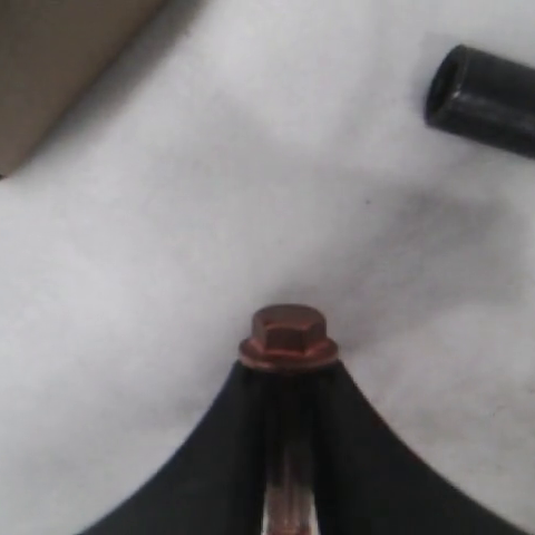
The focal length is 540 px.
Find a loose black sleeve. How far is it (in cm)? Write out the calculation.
Position in the image: (515, 88)
Edges: (502, 149), (529, 66)
Size in pixels = √((529 − 502)² + (149 − 66)²) = 87 px
Physical size ≈ 1.9 cm
Distance from the camera = focal length × physical size ÷ size in pixels = 540 × 1.9 ÷ 87 = 11.8 cm
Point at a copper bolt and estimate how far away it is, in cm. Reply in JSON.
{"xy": [289, 338], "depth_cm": 11.3}
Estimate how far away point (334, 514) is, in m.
0.081
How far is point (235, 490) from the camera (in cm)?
7.0
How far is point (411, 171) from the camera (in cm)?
13.8
